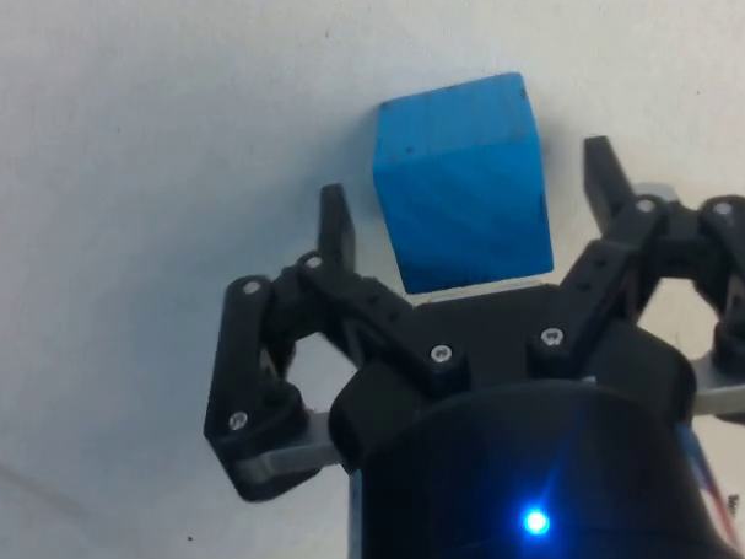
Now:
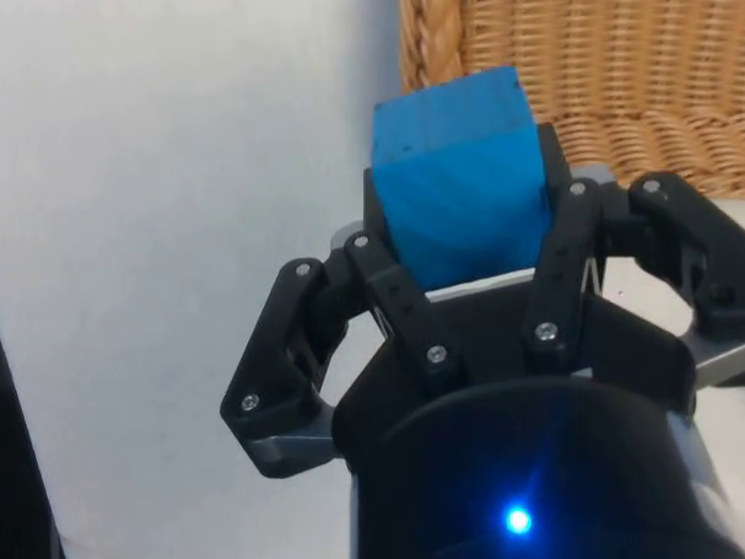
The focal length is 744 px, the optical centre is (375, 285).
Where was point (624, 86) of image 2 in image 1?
out of view
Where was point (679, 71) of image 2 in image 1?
out of view
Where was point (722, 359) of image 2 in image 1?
moved
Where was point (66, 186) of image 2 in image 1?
out of view
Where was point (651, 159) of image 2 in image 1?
out of view
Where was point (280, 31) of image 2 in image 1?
out of view
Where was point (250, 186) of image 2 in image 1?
out of view
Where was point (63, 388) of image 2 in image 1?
[30, 185]
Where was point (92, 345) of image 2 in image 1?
[108, 119]
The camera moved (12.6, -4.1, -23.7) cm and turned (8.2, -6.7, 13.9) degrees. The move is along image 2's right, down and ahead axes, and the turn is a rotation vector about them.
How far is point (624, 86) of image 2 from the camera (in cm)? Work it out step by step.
Same point in image 1: out of view, so can't triangulate
Depth ≈ 41.8 cm
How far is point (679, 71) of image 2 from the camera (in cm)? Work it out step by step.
Same point in image 1: out of view, so can't triangulate
Depth ≈ 41.5 cm
